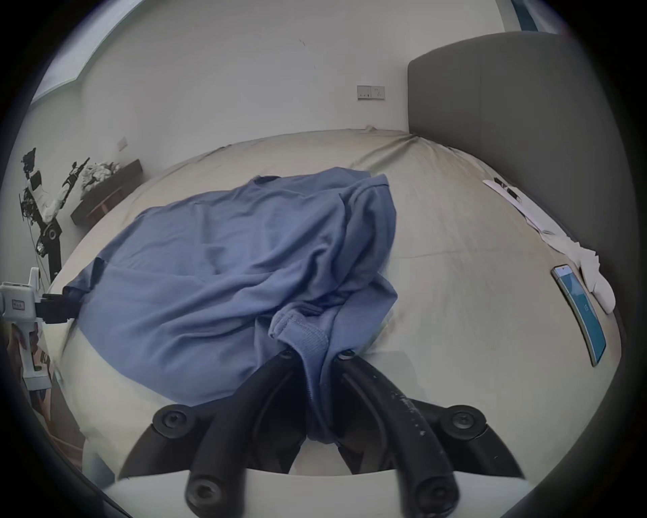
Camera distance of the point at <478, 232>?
It's about 0.203m away.
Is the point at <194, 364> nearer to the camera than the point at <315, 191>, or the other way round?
the point at <194, 364>
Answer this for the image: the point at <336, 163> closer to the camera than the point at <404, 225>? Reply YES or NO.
NO
